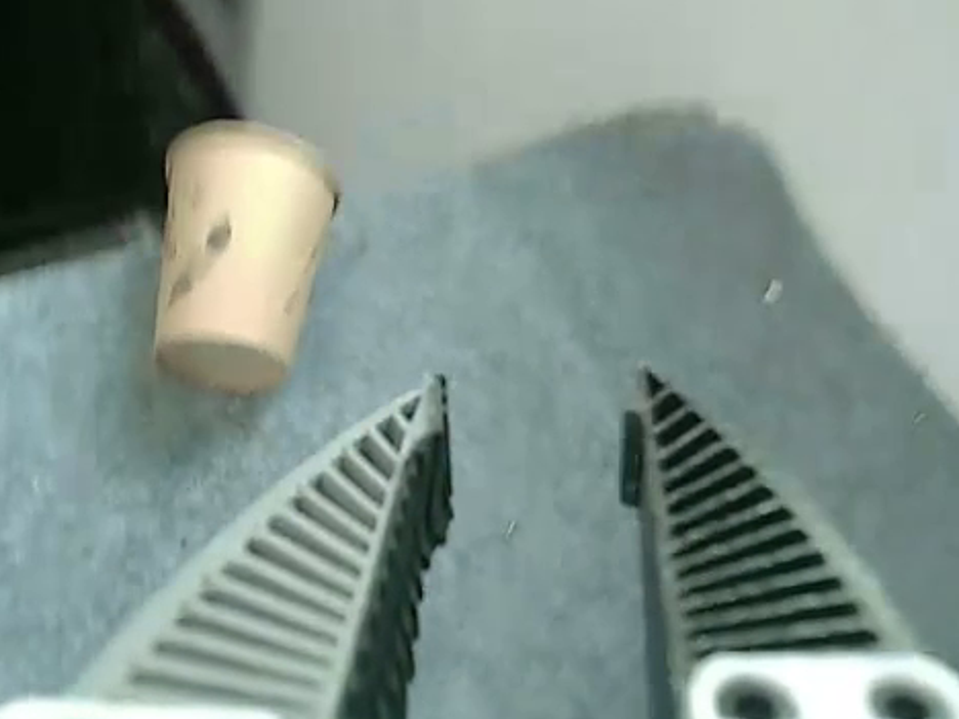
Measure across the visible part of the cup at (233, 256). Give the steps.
True span: about 5.8 cm
Edge pixels: (163, 252), (319, 261)
Span in pixels = sqrt((319 - 163)^2 + (261 - 252)^2) = 156 px
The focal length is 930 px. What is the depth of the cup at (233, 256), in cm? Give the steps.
Depth = focal length * true span / span in pixels = 930 * 5.8 / 156 = 34.6 cm
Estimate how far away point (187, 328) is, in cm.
34.2
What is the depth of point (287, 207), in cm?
36.9
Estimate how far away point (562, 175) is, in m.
0.497
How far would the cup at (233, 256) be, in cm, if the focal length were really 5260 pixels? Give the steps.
Depth = focal length * true span / span in pixels = 5260 * 5.8 / 156 = 195.6 cm
